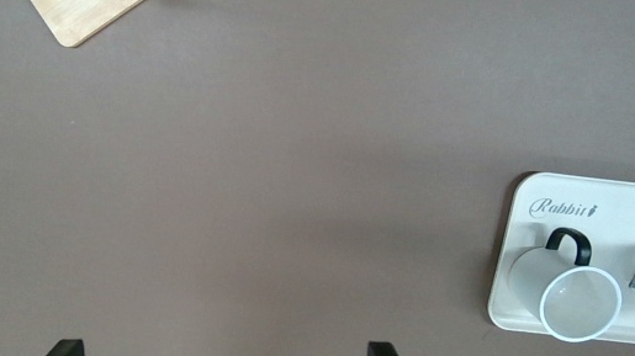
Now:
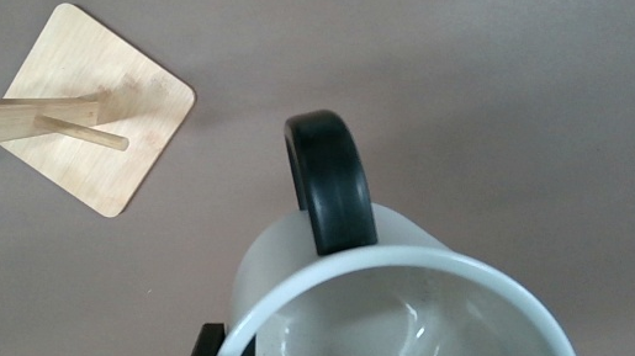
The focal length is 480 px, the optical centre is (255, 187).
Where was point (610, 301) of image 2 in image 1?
[418, 267]
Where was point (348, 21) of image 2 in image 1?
out of view
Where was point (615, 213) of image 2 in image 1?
[446, 201]
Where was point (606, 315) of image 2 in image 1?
[411, 277]
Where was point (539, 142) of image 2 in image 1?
[413, 124]
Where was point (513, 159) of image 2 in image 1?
[390, 130]
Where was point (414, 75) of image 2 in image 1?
[344, 34]
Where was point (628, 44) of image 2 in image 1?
[500, 78]
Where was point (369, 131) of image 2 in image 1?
[294, 62]
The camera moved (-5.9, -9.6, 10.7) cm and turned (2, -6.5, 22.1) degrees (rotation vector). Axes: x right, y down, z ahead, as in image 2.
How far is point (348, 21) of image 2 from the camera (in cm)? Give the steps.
Match in image 1: out of view, so can't triangulate
Depth by eye ~ 46.1 cm
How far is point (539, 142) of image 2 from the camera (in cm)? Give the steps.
Match in image 1: (413, 124)
Lens distortion: small
With the camera's turn undone = (413, 124) rotated by (-2, 6.5, -22.1) degrees = (439, 71)
Shift in x = 439 - 539 = -100 px
Pixels from centre = 439 - 255 = 184 px
Depth = (focal length * move right - pixels from centre * move ahead) / shift = (480 * (-5.9) - 184 * 10.7) / (-100) = (-2832 - 1968.8) / (-100) = -4800.8 / (-100) = 48.0 cm
